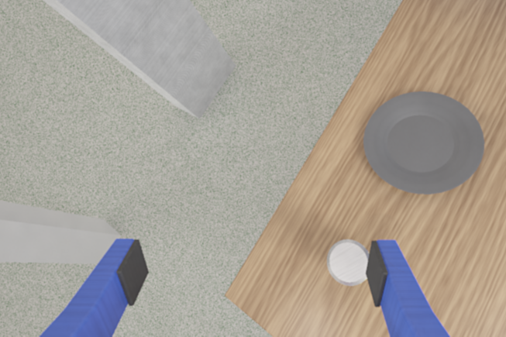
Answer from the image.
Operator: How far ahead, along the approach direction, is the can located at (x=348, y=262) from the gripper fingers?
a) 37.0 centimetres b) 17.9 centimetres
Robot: b)
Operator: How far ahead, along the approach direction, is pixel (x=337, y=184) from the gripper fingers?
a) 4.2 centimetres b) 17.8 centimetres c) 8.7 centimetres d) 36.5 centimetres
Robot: d)
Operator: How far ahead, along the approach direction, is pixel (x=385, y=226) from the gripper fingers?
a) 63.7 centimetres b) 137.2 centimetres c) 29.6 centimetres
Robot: c)
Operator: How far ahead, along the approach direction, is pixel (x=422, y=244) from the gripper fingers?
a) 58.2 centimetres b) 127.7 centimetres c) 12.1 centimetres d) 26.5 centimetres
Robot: d)
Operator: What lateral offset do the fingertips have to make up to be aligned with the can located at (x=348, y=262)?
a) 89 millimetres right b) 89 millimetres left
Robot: a)
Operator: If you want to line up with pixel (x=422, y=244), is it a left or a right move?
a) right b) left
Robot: a)
